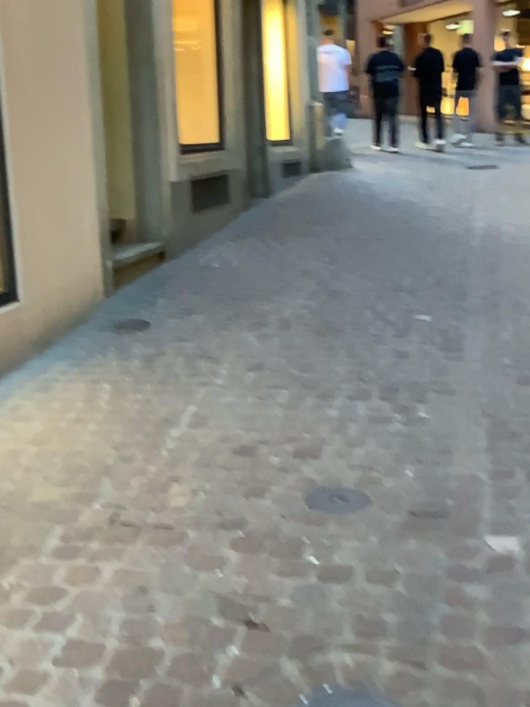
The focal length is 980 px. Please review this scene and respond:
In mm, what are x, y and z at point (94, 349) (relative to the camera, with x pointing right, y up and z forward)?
(-786, 22, 4597)

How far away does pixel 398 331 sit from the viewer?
4.68 m

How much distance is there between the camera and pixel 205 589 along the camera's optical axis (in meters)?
2.44

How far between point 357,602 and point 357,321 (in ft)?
8.63

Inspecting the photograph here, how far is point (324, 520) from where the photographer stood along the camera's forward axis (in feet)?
9.15

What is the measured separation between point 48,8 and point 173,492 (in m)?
2.68

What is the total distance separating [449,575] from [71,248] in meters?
2.97

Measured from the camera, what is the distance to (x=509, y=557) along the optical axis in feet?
8.31

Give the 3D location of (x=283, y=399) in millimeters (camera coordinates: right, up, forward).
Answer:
(72, -177, 3805)

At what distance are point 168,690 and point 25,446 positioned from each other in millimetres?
1561

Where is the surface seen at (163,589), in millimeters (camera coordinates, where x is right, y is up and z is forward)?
(-243, -565, 2447)

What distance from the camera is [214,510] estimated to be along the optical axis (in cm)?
287

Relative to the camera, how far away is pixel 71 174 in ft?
15.8

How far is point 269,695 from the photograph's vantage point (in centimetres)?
203

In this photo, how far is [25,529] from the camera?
2.79m

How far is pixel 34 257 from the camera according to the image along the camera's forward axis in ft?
14.9
